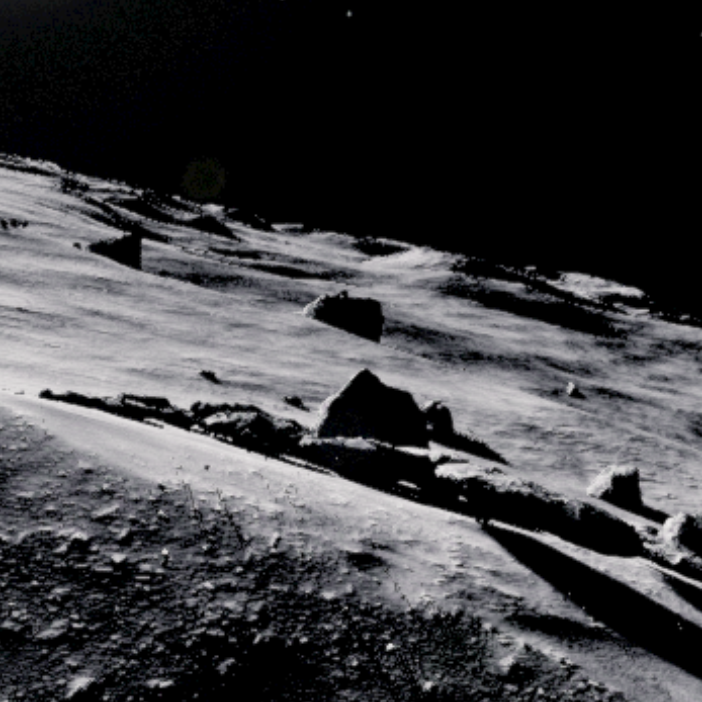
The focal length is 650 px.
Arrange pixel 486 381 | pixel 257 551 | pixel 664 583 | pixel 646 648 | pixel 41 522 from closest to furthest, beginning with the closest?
1. pixel 41 522
2. pixel 257 551
3. pixel 646 648
4. pixel 664 583
5. pixel 486 381

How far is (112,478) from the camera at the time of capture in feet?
14.8

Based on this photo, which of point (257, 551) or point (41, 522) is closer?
point (41, 522)

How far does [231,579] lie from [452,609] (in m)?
1.40

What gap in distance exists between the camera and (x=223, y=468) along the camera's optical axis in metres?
5.56

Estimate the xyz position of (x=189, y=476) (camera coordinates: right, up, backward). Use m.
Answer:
(-1.28, -0.96, -5.00)

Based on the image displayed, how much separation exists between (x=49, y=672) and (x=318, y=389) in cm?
4966

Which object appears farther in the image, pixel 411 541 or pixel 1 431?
pixel 411 541

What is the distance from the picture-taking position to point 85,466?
15.0ft

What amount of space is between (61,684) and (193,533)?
1331mm

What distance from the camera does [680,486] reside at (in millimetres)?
48083

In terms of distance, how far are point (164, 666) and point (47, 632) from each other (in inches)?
24.2

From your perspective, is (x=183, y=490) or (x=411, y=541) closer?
(x=183, y=490)

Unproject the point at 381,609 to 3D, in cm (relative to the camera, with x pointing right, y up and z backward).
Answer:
(15, -153, -409)

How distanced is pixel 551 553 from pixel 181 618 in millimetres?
4282

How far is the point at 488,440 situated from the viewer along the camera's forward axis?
48754 mm

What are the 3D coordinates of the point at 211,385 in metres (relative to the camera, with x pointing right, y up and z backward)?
(-9.73, -2.31, -43.74)

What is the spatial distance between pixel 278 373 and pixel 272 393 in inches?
341

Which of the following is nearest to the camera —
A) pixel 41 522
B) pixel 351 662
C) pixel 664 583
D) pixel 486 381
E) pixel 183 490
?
pixel 351 662

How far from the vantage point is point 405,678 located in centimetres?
365

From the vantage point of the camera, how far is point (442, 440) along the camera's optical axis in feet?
143

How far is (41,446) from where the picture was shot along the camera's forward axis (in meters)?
4.63

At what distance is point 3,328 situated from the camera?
43.7 m
